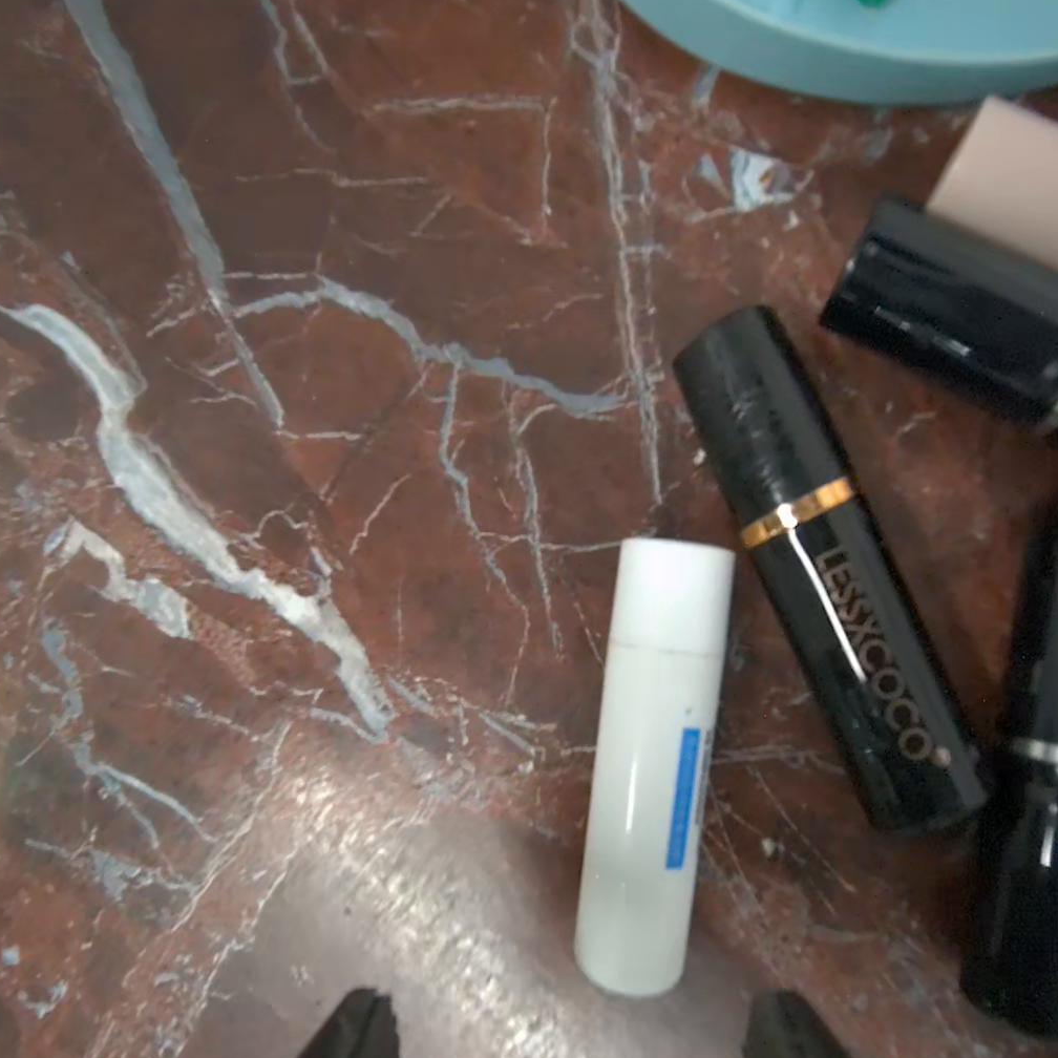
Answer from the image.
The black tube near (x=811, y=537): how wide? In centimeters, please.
1.8cm.
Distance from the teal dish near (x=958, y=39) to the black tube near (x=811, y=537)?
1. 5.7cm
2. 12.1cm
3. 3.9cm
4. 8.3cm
4
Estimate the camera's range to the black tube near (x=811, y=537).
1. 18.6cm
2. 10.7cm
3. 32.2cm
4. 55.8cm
2
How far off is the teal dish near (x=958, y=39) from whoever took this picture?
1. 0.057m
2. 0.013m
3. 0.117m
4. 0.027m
3
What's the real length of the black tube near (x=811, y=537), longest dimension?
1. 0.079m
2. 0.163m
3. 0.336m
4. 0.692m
1
